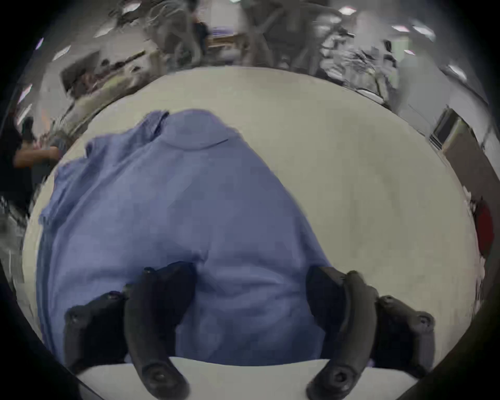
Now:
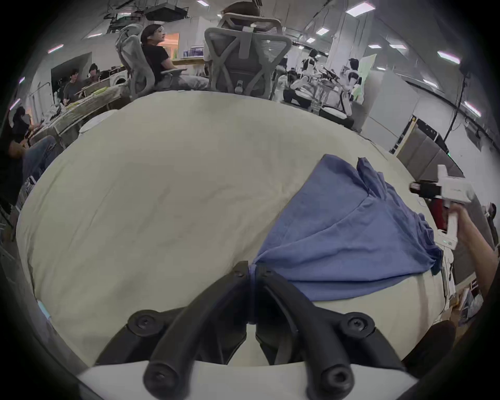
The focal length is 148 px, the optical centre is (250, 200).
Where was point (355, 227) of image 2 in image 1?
out of view
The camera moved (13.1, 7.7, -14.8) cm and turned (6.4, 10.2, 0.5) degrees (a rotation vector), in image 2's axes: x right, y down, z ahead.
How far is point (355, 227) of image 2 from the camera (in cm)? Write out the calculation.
In image 1: out of view, so can't triangulate
Depth ~ 20.9 cm
